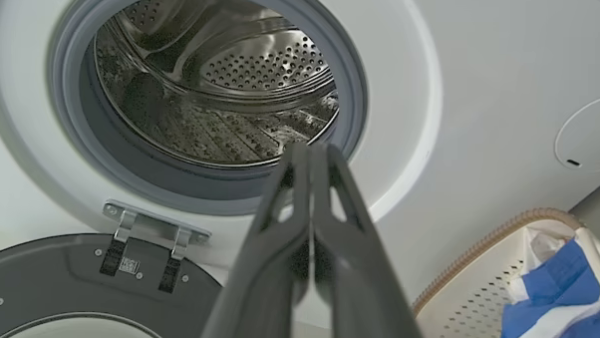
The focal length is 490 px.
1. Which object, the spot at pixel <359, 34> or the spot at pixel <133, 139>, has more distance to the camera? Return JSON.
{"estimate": "spot at pixel <133, 139>"}
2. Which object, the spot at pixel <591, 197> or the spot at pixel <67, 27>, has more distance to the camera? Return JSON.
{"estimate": "spot at pixel <591, 197>"}
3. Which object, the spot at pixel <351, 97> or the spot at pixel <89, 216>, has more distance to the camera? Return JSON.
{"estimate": "spot at pixel <89, 216>"}
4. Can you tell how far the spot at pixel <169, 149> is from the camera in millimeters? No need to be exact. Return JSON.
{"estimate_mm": 674}
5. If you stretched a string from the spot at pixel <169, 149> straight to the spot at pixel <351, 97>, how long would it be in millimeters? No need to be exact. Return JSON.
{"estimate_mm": 284}
